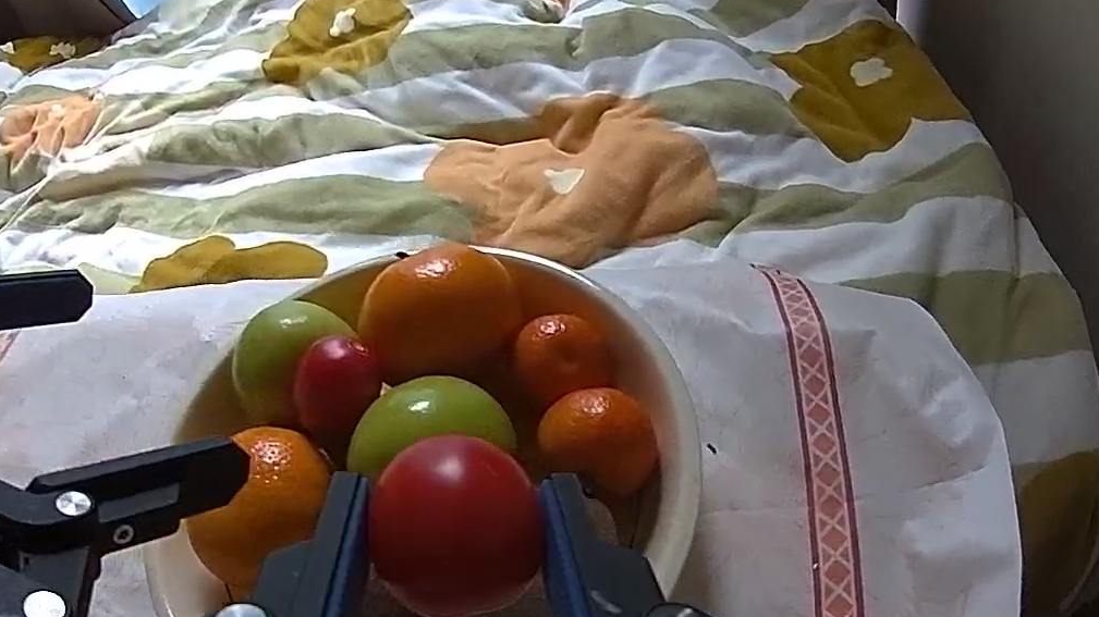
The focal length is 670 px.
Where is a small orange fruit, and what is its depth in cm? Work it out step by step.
Position in the image: (597, 435)
Edge pixels: (543, 415), (657, 458)
Apparent size = sqrt((657 - 543)**2 + (458 - 415)**2) = 122 px
Physical size ~ 3.9 cm
Distance = focal length * physical size / apparent size = 670 * 3.9 / 122 = 21.4 cm
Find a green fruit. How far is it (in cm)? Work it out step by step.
Position in the image: (434, 406)
Edge pixels: (353, 434), (503, 408)
Apparent size = sqrt((503 - 353)**2 + (434 - 408)**2) = 152 px
Physical size ~ 4.8 cm
Distance = focal length * physical size / apparent size = 670 * 4.8 / 152 = 21.2 cm
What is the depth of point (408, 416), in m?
0.204
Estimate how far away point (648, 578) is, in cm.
8.6
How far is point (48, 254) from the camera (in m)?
0.815
